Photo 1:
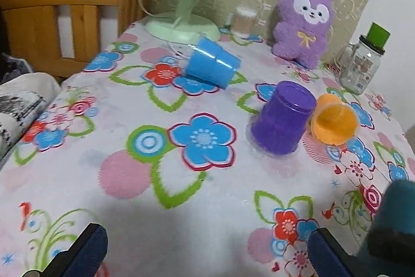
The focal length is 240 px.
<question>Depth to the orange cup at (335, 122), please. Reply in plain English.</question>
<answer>The photo places the orange cup at (335, 122) at a depth of 353mm.</answer>
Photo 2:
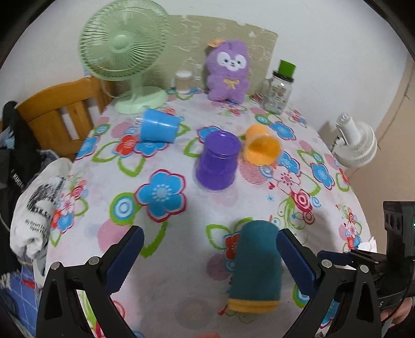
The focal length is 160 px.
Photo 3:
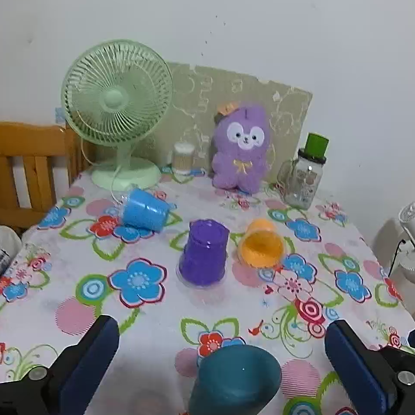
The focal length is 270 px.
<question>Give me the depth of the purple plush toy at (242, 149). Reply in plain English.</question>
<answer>The distance between the camera and the purple plush toy at (242, 149) comes out to 601mm.</answer>
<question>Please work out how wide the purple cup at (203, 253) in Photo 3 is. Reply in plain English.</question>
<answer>For the purple cup at (203, 253) in Photo 3, the width is 60mm.</answer>
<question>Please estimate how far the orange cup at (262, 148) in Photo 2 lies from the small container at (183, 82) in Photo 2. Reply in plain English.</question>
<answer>From the orange cup at (262, 148) in Photo 2 to the small container at (183, 82) in Photo 2 it is 345mm.</answer>
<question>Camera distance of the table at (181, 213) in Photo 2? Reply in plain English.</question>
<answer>The estimated depth of the table at (181, 213) in Photo 2 from the camera is 235mm.</answer>
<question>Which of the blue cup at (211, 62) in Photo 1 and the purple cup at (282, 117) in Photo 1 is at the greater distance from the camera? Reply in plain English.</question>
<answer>Between the blue cup at (211, 62) in Photo 1 and the purple cup at (282, 117) in Photo 1, the object deeper in the scene is the blue cup.</answer>
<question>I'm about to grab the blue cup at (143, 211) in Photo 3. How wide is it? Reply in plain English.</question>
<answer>To fit around the blue cup at (143, 211) in Photo 3, the fingers should spread 77mm.</answer>
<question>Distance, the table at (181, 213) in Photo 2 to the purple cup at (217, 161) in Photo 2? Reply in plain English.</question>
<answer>A straight line from the table at (181, 213) in Photo 2 to the purple cup at (217, 161) in Photo 2 would be 94mm long.</answer>
